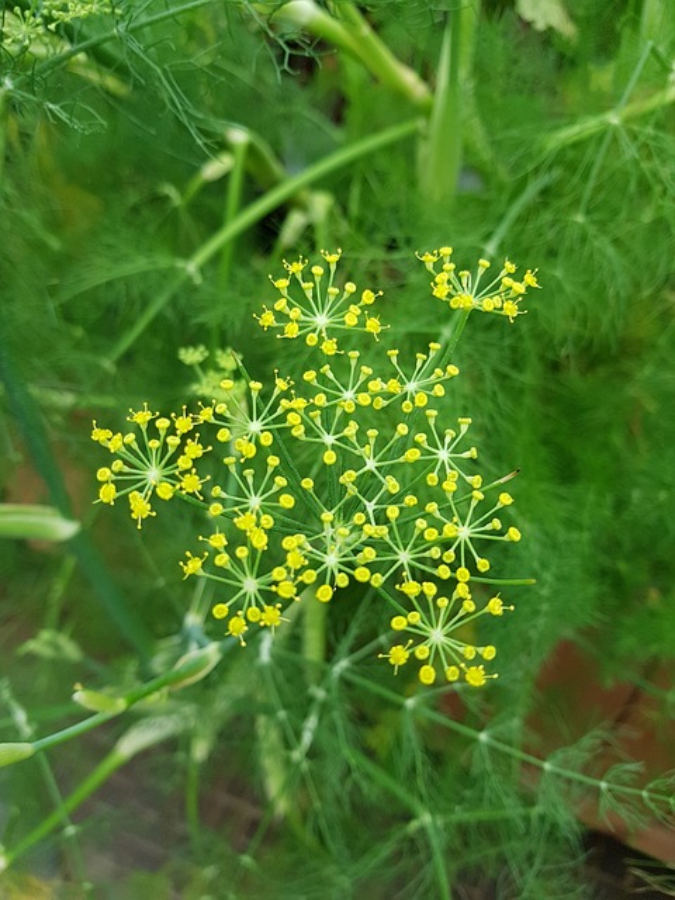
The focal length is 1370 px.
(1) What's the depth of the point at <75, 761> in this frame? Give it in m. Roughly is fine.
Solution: Approx. 0.40 meters
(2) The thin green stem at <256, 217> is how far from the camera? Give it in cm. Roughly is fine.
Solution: Approx. 35 centimeters
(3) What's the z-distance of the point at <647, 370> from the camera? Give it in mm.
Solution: Approx. 355 millimeters
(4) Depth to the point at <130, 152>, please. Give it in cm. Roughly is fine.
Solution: Approx. 38 centimeters
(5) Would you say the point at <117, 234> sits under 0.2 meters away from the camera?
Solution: No
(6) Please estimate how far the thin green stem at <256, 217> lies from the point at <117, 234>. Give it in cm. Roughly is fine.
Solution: Approx. 4 centimeters
